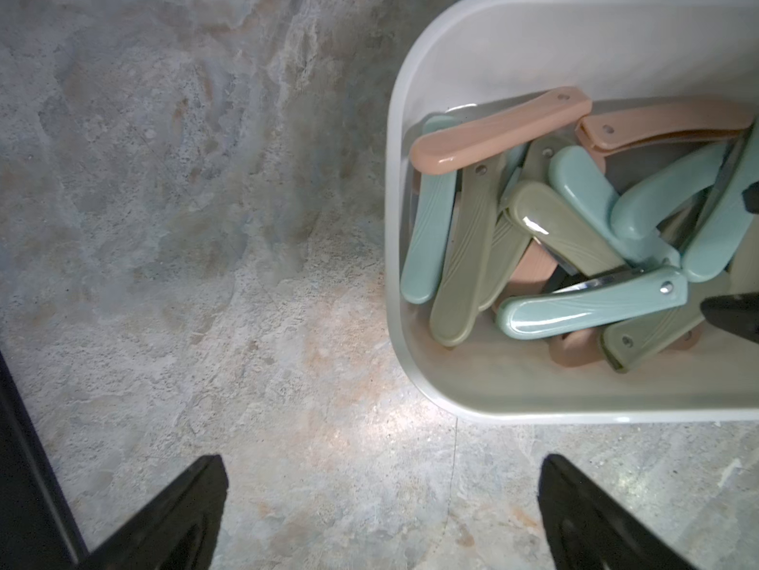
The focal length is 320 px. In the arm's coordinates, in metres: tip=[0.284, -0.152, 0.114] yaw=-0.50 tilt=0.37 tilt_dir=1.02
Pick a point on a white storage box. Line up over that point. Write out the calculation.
White storage box: at (751, 46)
Where the gripper would land: (373, 355)
Gap right in the picture ≈ 0.169 m
Gap up in the picture ≈ 0.145 m
Picture right, in the arm's axes = (cos(yaw), sin(yaw)) = (cos(-0.50), sin(-0.50)) = (0.878, -0.479)
Picture up, in the arm's axes = (-sin(yaw), cos(yaw)) = (0.479, 0.878)
Move = gap right * picture right + gap up * picture up = 0.169 * (0.878, -0.479) + 0.145 * (0.479, 0.878) = (0.218, 0.046) m
New position = tip + move = (0.284, -0.152) + (0.218, 0.046) = (0.502, -0.106) m
Length of the move = sqrt(0.218^2 + 0.046^2) = 0.223 m
Lined up before moving (within 0.02 m)? 0.223 >= 0.02, so no
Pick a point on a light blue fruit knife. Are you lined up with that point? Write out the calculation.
Light blue fruit knife: at (420, 277)
Where the gripper would land: (373, 355)
Gap right in the picture ≈ 0.025 m
Gap up in the picture ≈ 0.047 m
Picture right, in the arm's axes = (cos(yaw), sin(yaw)) = (cos(-0.50), sin(-0.50)) = (0.878, -0.479)
Picture up, in the arm's axes = (-sin(yaw), cos(yaw)) = (0.479, 0.878)
Move = gap right * picture right + gap up * picture up = 0.025 * (0.878, -0.479) + 0.047 * (0.479, 0.878) = (0.044, 0.029) m
New position = tip + move = (0.284, -0.152) + (0.044, 0.029) = (0.328, -0.123) m
Length of the move = sqrt(0.044^2 + 0.029^2) = 0.053 m
Lined up (within 0.02 m)? 0.053 >= 0.02, so no
